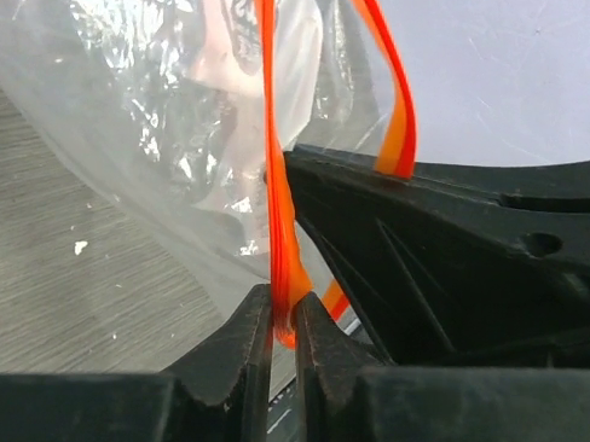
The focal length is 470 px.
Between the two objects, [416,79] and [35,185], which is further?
[416,79]

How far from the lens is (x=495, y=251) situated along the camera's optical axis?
12.1 centimetres

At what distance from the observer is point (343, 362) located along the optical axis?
0.09m

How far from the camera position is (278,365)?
0.44 metres

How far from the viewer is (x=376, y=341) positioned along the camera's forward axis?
0.15 meters

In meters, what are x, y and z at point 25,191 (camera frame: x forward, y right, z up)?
(0.271, -0.156, 0.017)

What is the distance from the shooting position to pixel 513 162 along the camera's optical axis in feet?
2.24

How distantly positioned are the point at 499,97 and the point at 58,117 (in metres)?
0.58

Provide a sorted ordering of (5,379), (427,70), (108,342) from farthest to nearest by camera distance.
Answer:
(427,70)
(108,342)
(5,379)

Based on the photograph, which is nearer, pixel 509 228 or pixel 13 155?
pixel 509 228

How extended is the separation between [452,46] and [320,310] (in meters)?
0.66

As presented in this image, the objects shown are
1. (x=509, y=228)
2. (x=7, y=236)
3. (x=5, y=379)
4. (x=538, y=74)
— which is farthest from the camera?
(x=538, y=74)

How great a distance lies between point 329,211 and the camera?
145 mm

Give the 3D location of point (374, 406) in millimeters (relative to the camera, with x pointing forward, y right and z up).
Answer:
(34, 6, -13)

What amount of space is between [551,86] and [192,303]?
55.2 cm

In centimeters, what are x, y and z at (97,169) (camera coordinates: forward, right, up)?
(30.8, -12.9, 3.3)

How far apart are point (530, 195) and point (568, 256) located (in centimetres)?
2.5

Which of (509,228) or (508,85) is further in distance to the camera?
(508,85)

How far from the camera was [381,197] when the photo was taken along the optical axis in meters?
0.13

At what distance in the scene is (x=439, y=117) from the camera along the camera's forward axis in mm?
718

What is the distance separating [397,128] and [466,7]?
2.042ft

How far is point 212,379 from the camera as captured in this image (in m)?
0.08

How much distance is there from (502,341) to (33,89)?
0.928 feet
